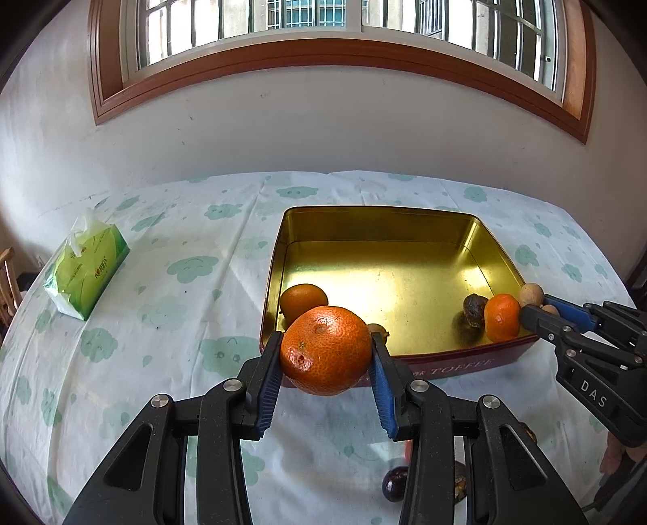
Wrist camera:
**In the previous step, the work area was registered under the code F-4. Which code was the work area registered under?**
The work area was registered under the code F-4.

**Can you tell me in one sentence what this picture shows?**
A black gripper holds an orange citrus fruit in front of a shiny gold tray on a cloth-covered table.

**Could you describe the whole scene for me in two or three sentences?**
A table covered in a white cloth with pale green cloud-like shapes stands against a curved white wall, below a wood-framed window with bars. A gold-lined tray on it holds a few small round items, with a green tissue packet off to the left. Black gripper jaws in the foreground hold an orange fruit, and another black gripper reaches in from the right.

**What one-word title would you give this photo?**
Fruit

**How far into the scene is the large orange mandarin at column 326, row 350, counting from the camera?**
~9 centimeters

